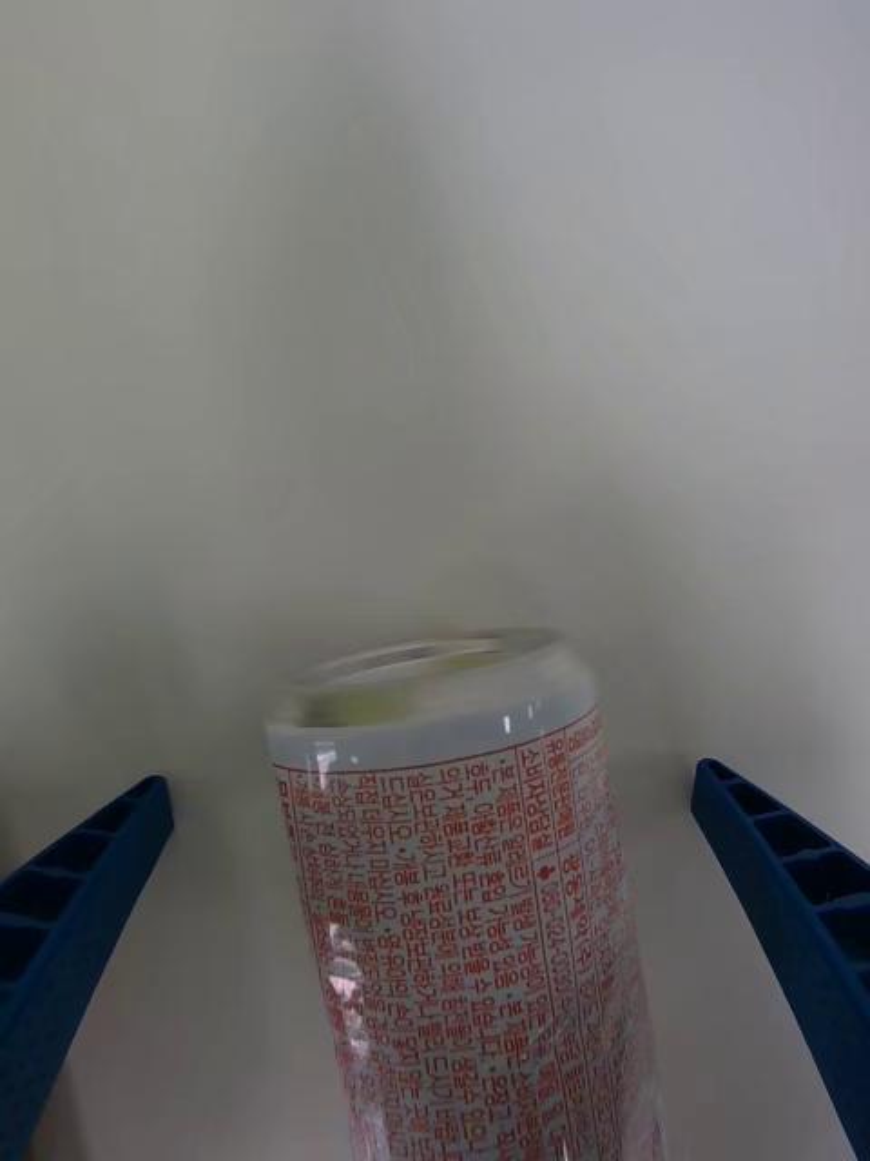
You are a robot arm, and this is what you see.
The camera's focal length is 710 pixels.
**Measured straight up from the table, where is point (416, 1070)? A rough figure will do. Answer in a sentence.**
It's 2 inches up.

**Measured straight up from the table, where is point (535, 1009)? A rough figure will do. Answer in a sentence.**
It's 2 inches up.

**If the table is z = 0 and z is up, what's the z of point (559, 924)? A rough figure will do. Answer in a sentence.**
Its height is 2 inches.

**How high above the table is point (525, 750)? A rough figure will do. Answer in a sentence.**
It's 2 inches up.

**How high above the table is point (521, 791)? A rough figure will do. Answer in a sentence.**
Its height is 2 inches.

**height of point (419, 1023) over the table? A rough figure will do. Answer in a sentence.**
It's 2 inches up.

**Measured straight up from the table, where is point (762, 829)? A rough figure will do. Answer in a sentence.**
Its height is 1 inch.

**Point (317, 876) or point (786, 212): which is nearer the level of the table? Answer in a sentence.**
It's point (786, 212).

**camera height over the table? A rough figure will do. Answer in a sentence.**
The camera is at 6 inches.

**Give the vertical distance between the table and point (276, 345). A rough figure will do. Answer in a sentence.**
It's 0 inches up.

